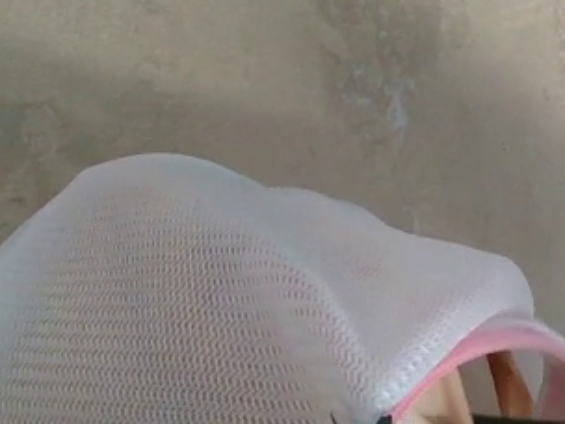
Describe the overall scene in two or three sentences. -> A white mesh item with pink trim fills much of the lower part of the view. Behind it is a plain, greyish-brown surface with blotchy marks. Some tan and brown shapes show at the lower right, partly cut off by the frame.
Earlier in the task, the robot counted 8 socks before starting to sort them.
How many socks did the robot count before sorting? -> 8 socks
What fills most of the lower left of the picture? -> It is a piece of white mesh fabric that looks like part of a bag.
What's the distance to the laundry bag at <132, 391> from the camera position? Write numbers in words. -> Eleven centimetres
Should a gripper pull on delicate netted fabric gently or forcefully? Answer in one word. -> Gently
